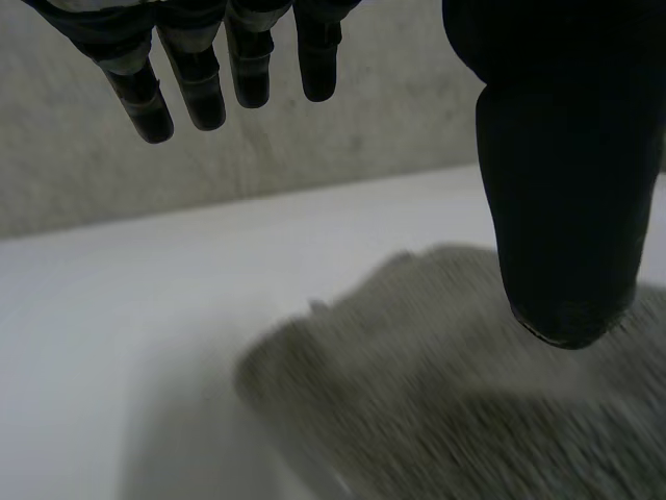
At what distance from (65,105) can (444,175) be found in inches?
24.29

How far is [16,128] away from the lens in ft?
1.805

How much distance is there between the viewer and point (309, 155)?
2.349ft

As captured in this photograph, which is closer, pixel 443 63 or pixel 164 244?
pixel 164 244

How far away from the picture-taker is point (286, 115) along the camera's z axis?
67.8cm

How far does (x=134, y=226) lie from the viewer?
60.3 centimetres

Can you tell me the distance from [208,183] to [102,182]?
154mm

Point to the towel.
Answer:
(447, 396)

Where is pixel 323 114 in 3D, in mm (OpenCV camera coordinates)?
(-19, -239, 700)

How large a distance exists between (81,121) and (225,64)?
22.1 cm

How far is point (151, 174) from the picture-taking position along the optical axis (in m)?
0.631

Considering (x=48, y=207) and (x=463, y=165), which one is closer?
(x=48, y=207)

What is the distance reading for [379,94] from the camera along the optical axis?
72.6cm

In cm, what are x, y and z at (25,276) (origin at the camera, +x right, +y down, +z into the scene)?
(-35.0, 2.6, 45.9)

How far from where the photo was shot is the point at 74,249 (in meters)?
0.530

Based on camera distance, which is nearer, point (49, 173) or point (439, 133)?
point (49, 173)

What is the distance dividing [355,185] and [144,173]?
0.352 metres

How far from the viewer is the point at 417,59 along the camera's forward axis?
2.399 feet
